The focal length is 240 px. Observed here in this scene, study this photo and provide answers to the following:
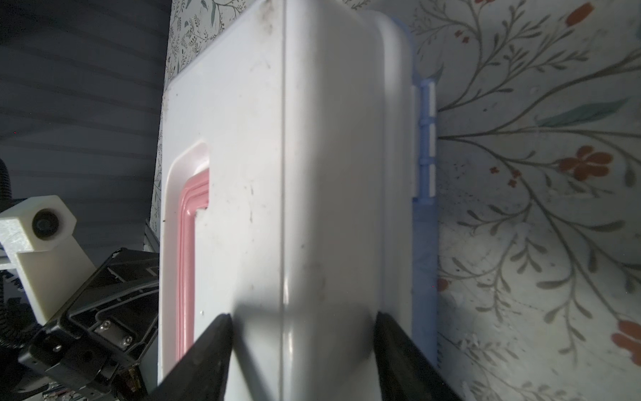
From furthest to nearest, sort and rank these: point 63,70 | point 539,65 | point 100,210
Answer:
1. point 100,210
2. point 63,70
3. point 539,65

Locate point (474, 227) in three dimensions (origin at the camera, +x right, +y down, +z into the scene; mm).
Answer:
(92, 15, 152)

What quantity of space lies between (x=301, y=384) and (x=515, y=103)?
166 mm

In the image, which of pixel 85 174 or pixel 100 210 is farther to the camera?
pixel 100 210

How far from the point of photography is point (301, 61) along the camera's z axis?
0.07m

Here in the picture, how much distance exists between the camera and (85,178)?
20.58 inches

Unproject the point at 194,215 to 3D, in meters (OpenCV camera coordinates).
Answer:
(-0.070, 0.008, 0.128)

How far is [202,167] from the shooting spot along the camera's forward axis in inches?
4.83

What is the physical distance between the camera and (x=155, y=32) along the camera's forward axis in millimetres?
534

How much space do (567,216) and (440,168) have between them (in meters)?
0.06

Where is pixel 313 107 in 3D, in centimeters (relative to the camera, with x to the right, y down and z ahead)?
(-0.3, -2.6, 7.1)

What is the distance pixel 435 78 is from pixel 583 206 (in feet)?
0.33

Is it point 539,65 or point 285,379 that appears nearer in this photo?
point 285,379

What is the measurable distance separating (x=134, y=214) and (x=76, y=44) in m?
0.38

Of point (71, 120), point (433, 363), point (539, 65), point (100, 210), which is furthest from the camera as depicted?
point (100, 210)

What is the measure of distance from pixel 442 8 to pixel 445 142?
85 mm

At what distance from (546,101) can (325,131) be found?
132mm

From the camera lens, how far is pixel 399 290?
10.4cm

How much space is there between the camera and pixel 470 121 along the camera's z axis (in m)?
0.15

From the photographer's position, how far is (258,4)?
0.256ft

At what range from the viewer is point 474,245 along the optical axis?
0.15 meters

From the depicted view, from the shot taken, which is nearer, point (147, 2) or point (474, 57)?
point (474, 57)

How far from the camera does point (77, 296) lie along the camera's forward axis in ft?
0.57
